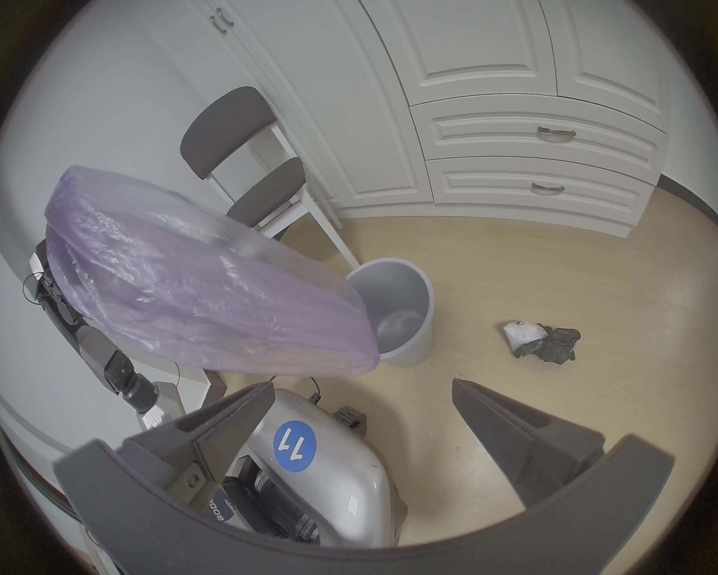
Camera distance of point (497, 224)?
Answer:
About 61.2 cm
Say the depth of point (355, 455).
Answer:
About 26.0 cm
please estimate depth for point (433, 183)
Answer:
About 61.9 cm
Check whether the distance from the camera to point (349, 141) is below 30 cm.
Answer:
No
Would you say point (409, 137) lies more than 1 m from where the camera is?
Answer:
No
